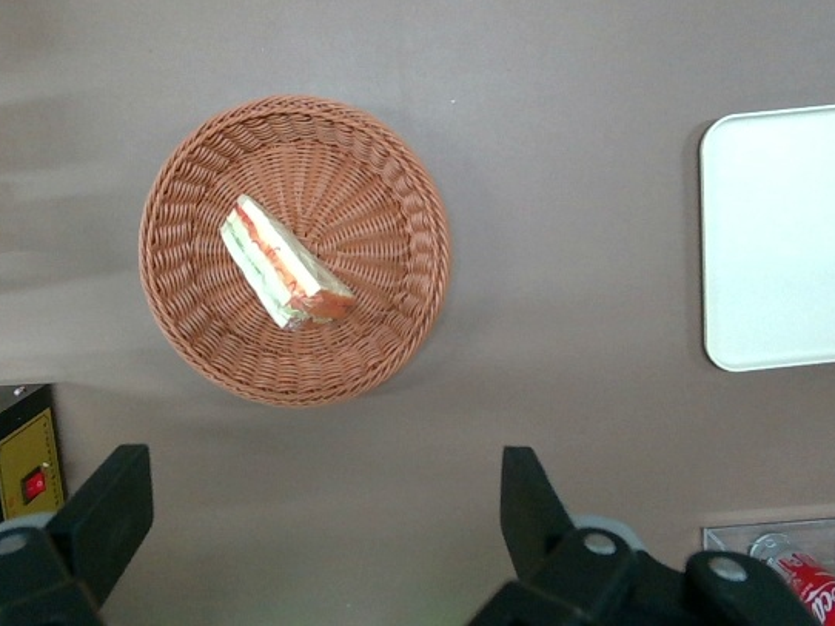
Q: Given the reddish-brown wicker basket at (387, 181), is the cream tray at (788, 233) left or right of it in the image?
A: right
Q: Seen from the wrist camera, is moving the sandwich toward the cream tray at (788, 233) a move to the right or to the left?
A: right
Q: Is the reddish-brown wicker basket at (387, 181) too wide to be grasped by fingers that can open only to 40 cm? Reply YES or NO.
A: NO
